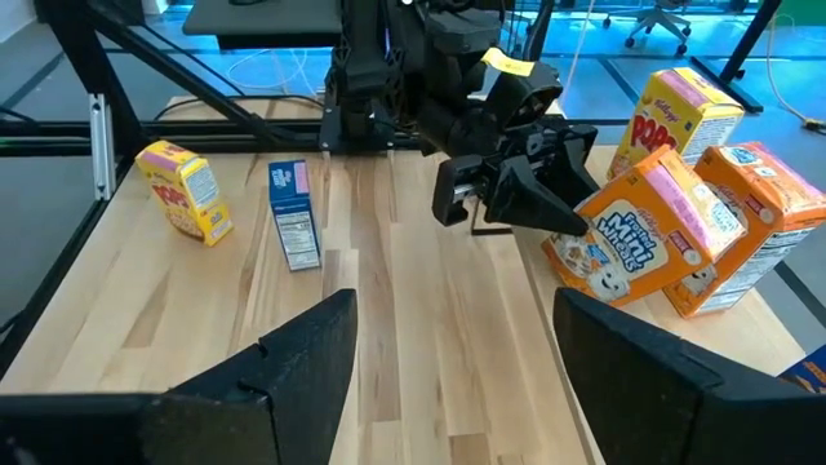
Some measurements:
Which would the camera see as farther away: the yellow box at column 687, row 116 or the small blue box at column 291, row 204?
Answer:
The small blue box.
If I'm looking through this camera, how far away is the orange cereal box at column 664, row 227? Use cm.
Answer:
Roughly 26.0 cm.
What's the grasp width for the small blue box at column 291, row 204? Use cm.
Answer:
Roughly 4.1 cm.
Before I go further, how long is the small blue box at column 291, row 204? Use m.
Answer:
Roughly 0.137 m.
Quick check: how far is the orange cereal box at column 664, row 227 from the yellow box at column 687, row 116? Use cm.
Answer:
Roughly 14.6 cm.
